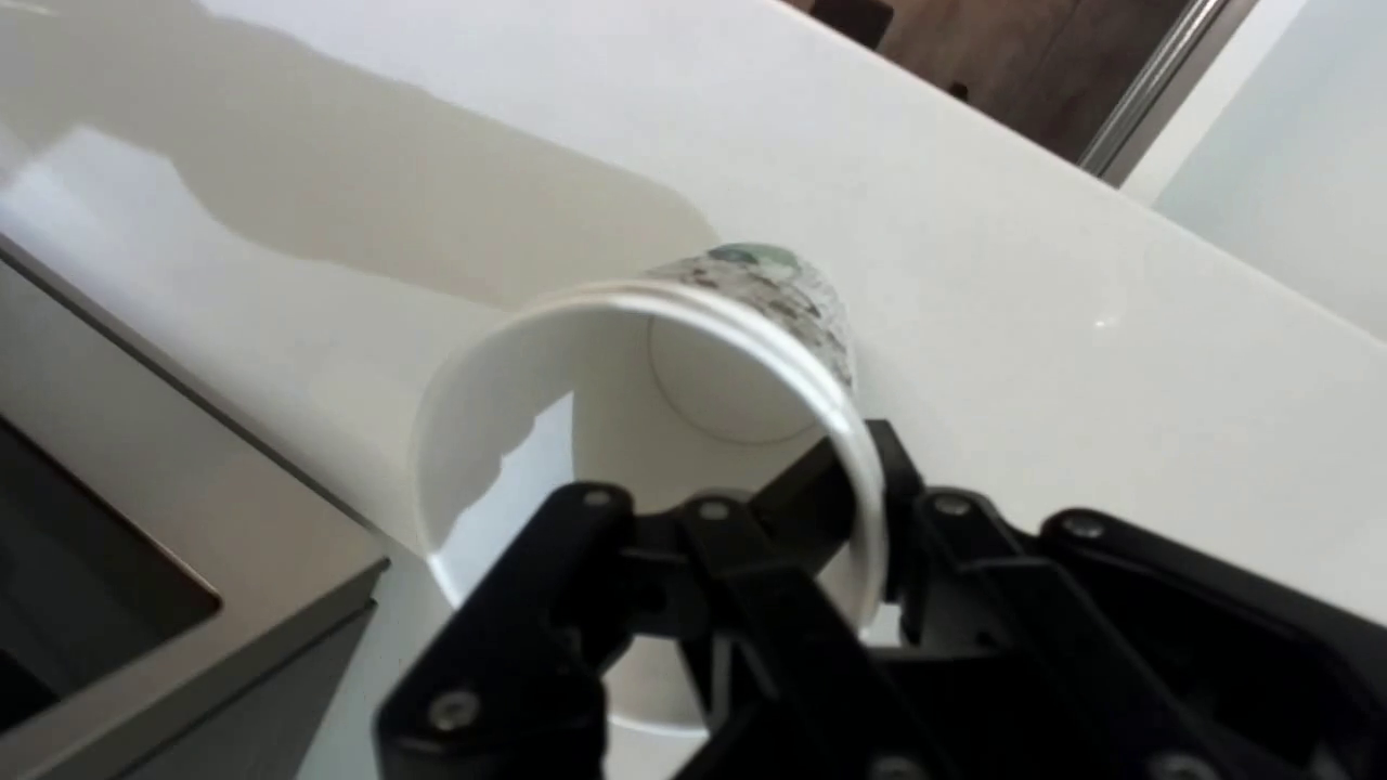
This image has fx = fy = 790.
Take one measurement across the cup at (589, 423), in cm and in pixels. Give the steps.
Physical span ≈ 8.8 cm
Edges: (420, 413), (871, 440)
Span in pixels = sqrt((871 - 420)^2 + (440 - 413)^2) = 452 px
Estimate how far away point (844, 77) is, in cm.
26.1
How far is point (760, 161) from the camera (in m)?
0.28
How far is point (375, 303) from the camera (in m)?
0.35
